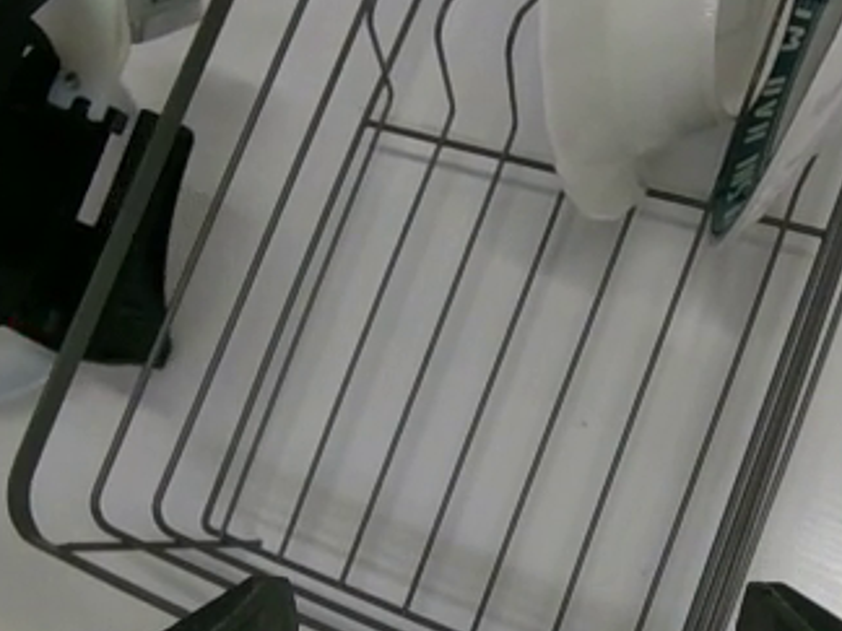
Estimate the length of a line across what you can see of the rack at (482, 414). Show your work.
Actual size ≈ 26.8 cm
Edges: (182, 77), (833, 324)
Apparent size = √((833 − 182)² + (324 − 77)²) = 696 px
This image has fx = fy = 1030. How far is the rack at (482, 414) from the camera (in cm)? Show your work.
Distance = focal length × actual size ÷ apparent size = 1030 × 26.8 ÷ 696 = 39.7 cm
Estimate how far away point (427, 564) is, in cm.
42.4
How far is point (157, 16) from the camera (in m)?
0.38
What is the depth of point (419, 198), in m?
0.46
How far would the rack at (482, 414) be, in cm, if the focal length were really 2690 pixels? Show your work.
Distance = focal length × actual size ÷ apparent size = 2690 × 26.8 ÷ 696 = 103.6 cm
